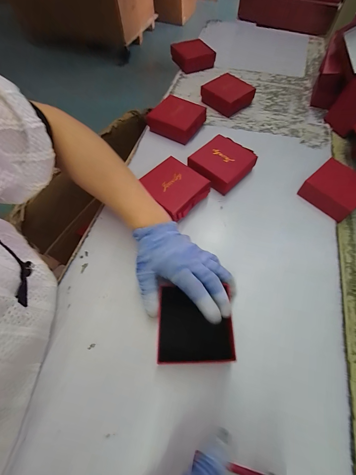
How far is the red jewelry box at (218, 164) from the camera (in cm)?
39.1
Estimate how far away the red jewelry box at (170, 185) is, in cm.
36.4
